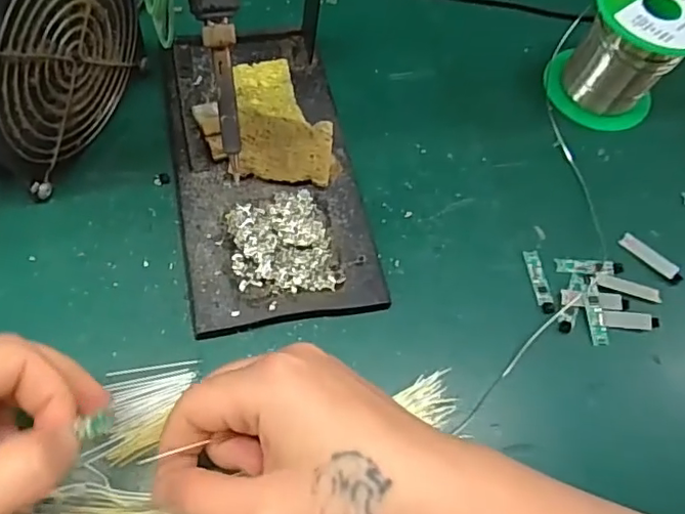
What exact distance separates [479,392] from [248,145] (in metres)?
0.17

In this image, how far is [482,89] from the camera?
37.9 cm

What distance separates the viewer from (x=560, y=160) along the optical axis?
1.194 feet

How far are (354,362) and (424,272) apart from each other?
0.07m

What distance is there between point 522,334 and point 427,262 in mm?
60

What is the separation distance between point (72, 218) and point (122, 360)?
0.09 metres

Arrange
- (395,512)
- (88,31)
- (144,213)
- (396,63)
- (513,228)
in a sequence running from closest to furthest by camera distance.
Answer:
(395,512) < (88,31) < (144,213) < (513,228) < (396,63)

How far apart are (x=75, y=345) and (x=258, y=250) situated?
0.337 ft

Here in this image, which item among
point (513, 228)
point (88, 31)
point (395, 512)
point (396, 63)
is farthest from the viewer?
point (396, 63)

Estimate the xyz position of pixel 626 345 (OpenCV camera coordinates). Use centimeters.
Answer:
(14.5, 4.5, 32.0)

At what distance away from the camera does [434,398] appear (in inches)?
11.46

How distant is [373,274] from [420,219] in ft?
0.17

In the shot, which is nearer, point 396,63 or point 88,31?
point 88,31

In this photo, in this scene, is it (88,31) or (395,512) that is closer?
(395,512)

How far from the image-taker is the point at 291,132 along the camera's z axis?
1.048ft

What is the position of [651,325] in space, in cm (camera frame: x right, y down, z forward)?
(16.0, 3.5, 32.6)

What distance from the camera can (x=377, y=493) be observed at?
19.6 centimetres

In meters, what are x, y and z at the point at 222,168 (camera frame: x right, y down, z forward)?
(-0.067, -0.050, 0.316)

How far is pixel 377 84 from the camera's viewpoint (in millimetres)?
371

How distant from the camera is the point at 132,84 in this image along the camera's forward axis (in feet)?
1.08

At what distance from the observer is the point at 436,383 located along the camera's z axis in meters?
0.29

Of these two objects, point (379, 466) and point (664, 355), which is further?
point (664, 355)

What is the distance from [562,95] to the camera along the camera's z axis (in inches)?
15.20
